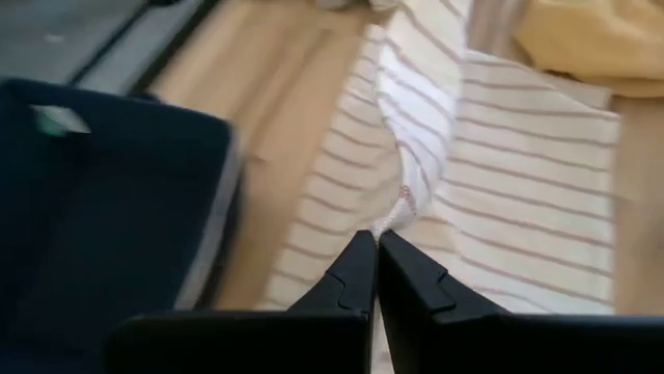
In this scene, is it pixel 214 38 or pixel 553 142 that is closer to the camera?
pixel 553 142

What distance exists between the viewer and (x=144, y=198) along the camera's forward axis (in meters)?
0.43

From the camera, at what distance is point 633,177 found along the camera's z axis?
0.41m

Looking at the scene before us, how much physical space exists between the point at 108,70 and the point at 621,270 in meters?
1.91

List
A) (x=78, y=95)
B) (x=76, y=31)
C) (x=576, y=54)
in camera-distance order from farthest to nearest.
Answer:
(x=76, y=31), (x=576, y=54), (x=78, y=95)

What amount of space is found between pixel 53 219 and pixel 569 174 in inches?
25.63

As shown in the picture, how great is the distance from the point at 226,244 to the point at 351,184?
16.6 cm

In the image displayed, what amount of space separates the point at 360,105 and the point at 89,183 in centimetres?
38.2

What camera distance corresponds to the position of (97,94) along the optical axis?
34.1 cm

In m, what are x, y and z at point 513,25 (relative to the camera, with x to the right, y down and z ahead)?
(0.277, -0.256, 0.518)

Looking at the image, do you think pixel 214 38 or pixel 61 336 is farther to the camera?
pixel 214 38

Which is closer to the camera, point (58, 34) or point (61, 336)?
point (61, 336)

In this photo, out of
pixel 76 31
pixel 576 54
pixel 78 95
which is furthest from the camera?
pixel 76 31

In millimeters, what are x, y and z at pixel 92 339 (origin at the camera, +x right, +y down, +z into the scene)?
(-273, 167, 374)

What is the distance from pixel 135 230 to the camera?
420mm

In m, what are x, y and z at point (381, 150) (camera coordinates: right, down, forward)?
(0.061, -0.053, 0.442)

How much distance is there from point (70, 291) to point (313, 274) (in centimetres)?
29.3

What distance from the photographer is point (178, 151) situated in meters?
0.38

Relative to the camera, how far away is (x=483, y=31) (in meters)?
0.52

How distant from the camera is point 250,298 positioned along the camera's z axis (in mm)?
382

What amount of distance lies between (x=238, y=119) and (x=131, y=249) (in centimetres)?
21.8

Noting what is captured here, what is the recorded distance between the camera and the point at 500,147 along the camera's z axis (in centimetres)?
43.4

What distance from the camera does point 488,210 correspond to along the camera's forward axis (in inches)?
15.84
